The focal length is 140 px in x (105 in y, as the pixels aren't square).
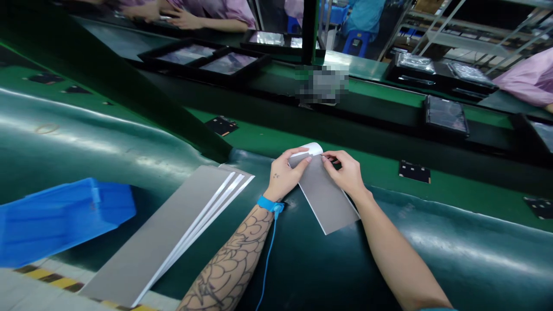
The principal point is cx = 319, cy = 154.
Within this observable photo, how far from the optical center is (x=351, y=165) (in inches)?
11.88

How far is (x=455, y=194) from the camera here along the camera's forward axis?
0.38 meters

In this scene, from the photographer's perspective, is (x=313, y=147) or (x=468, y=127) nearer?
(x=313, y=147)

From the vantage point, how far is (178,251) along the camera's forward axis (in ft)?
0.84

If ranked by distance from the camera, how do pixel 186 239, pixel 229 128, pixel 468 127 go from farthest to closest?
pixel 468 127
pixel 229 128
pixel 186 239

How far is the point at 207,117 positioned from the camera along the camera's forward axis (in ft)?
1.43

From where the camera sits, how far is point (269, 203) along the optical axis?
26.2 cm

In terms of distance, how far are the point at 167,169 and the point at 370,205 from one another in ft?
1.65

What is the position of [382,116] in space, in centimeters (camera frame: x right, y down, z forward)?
(24.6, -19.8, 52.7)

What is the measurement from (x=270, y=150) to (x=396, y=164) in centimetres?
38.0

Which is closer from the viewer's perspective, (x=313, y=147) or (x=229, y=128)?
(x=313, y=147)

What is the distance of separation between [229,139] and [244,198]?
22.7cm

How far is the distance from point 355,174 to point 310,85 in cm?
53.0

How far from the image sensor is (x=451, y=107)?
551mm

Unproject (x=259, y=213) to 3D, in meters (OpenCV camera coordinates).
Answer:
(-0.112, 0.146, 0.252)

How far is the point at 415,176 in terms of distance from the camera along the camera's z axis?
39.8cm

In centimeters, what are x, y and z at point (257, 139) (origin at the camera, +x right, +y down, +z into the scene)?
(-18.4, -6.0, 40.2)

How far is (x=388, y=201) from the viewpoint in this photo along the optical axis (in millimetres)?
343

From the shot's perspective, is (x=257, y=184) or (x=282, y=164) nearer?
(x=282, y=164)

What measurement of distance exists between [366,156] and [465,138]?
1.471 ft

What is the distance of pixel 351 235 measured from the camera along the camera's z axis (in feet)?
0.99

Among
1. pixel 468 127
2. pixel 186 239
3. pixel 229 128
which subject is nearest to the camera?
pixel 186 239

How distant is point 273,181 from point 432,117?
2.059 ft
